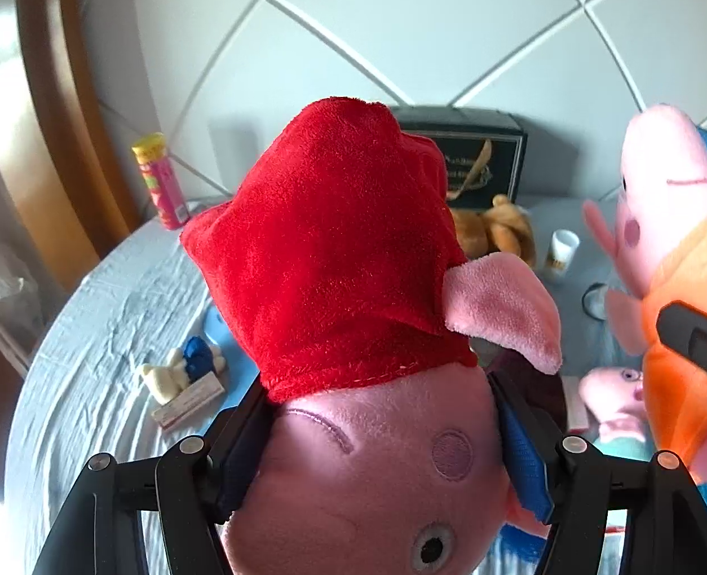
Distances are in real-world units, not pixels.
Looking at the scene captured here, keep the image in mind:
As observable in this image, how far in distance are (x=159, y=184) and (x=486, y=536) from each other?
29.25 inches

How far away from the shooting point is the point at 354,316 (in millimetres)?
93

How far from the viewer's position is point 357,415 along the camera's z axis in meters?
0.084

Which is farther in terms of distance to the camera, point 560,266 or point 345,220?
point 560,266

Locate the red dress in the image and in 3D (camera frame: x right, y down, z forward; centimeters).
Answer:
(334, 247), at (-0.5, -1.1, 9.4)

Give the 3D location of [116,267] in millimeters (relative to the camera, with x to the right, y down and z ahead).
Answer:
(-511, -39, 621)

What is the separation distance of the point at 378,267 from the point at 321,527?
0.226 ft

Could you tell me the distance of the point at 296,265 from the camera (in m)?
0.094

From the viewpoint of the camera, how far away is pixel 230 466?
0.074 m

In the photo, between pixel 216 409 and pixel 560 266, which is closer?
pixel 216 409

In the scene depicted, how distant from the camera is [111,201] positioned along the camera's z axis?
0.677m

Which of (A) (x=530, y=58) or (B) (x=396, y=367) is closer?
(B) (x=396, y=367)

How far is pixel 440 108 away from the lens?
579 millimetres

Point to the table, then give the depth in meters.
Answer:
(109,303), 0.545 meters

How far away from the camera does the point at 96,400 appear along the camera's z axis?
1.321ft

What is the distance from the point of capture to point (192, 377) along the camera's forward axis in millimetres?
397

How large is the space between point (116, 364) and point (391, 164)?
0.543 m

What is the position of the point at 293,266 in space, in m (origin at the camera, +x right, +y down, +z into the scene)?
(-0.016, -0.006, 0.094)

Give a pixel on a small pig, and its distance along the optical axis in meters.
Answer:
[615, 394], 0.284 meters

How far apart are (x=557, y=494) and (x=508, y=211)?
46.0cm
